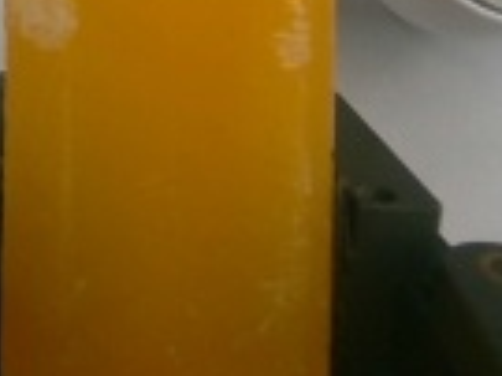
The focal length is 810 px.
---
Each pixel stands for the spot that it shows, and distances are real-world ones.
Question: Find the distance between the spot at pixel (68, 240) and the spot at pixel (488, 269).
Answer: around 3.7 centimetres

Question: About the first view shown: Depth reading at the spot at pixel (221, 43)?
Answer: around 7.3 centimetres

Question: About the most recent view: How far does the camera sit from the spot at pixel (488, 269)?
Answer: around 7.9 centimetres

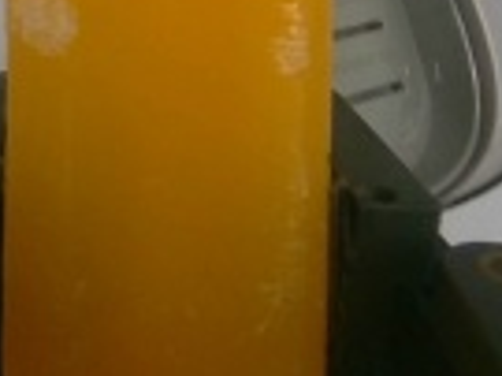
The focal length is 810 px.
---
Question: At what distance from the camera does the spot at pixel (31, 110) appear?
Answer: around 7.3 centimetres

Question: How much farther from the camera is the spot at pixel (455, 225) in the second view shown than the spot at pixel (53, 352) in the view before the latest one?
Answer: 17.0 centimetres

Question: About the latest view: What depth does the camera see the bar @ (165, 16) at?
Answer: around 7.3 centimetres

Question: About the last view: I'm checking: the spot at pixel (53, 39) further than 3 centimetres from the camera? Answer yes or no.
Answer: yes

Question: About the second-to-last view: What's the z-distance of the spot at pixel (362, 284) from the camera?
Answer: around 8.3 centimetres

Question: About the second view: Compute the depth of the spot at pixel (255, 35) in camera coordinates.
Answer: around 7.4 centimetres

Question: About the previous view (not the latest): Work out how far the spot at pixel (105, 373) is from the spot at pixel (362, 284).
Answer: around 2.6 centimetres

